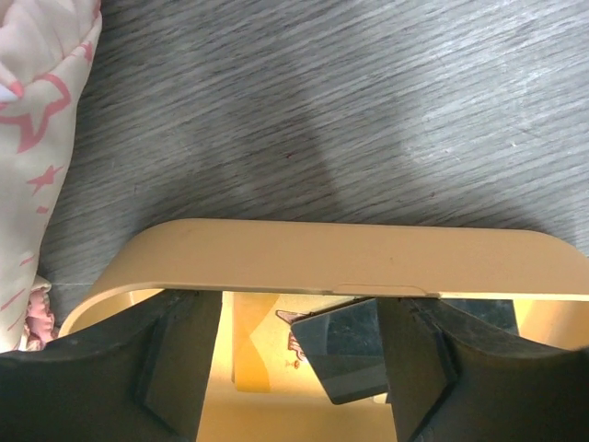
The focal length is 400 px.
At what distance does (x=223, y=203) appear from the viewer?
142mm

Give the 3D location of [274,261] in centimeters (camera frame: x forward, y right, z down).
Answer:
(11.7, -0.6, 1.2)

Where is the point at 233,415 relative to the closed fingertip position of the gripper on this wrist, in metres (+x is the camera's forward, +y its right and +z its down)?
(0.031, -0.029, 0.070)

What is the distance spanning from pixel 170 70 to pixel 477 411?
0.116 m

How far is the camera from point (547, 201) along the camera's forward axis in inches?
5.47

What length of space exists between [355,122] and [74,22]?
3.11 inches

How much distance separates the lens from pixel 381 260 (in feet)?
0.389

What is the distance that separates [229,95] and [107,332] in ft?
0.250

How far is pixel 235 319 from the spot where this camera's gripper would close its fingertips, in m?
0.036

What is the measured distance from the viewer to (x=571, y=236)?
0.479 ft

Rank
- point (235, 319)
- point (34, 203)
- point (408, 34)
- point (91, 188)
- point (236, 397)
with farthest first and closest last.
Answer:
point (236, 397) > point (235, 319) > point (91, 188) > point (408, 34) > point (34, 203)

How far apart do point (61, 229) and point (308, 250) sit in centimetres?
9.6

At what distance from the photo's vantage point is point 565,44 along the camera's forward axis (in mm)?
113

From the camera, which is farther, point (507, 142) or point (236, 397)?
point (236, 397)

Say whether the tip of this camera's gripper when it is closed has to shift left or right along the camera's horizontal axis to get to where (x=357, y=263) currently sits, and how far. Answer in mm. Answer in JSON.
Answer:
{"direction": "right", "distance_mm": 18}

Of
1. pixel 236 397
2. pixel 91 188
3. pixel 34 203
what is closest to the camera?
pixel 34 203

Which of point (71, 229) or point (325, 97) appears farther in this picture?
point (71, 229)

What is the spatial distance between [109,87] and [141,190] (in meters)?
0.035

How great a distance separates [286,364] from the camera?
0.175 m

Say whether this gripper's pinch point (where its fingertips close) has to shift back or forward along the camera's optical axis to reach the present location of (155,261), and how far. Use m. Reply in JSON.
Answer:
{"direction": "back", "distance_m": 0.031}

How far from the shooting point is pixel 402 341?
107 millimetres

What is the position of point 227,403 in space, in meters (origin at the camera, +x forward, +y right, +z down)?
(0.184, -0.031, 0.085)

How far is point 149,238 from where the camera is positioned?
0.433 ft

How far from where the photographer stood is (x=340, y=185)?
13.8cm

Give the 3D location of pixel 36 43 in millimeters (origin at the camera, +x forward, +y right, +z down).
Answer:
(68, -44, -30)

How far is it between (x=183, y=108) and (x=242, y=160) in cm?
2.5

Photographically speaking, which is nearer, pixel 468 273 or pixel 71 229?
pixel 468 273
